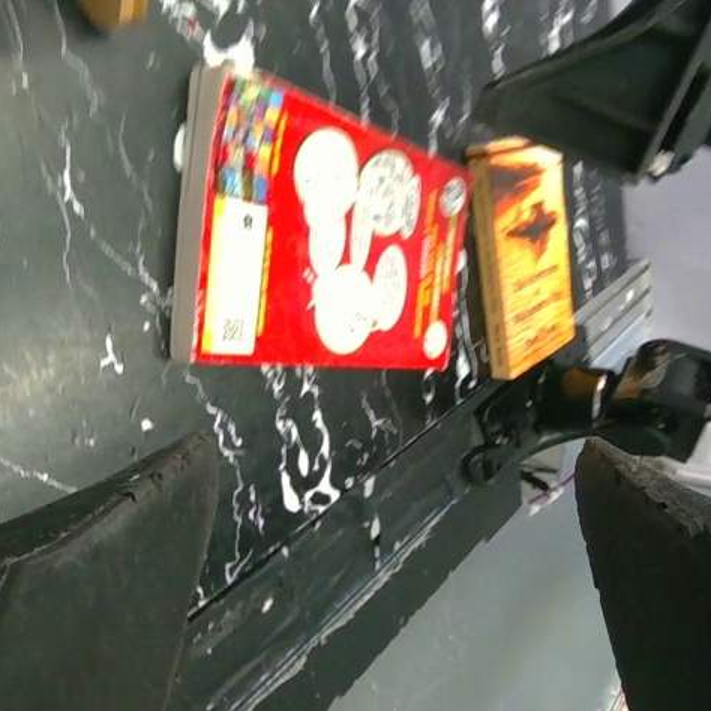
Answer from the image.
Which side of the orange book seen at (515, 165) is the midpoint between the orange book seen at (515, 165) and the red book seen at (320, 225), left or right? left
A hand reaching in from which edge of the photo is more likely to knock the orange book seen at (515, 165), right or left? right
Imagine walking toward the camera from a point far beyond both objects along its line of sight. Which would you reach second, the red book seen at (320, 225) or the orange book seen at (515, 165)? the red book
